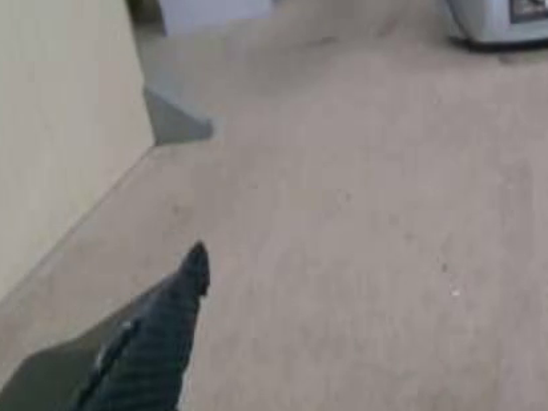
**Question:** I want to know how far the point at [547, 60] is from the camera. I need it in meters.
**Answer:** 1.31 m from the camera.

**Question:** So is the point at [524, 61] further from the camera than 0.9 m, would you say? Answer yes or no.
**Answer:** Yes

**Question:** Find the distance between the point at [108, 202] and the camera. I need it in meters.
**Answer:** The depth is 1.28 m.

**Question:** Which is closest to the camera between the point at [502, 310] and the point at [87, 37]?
**Answer:** The point at [502, 310].

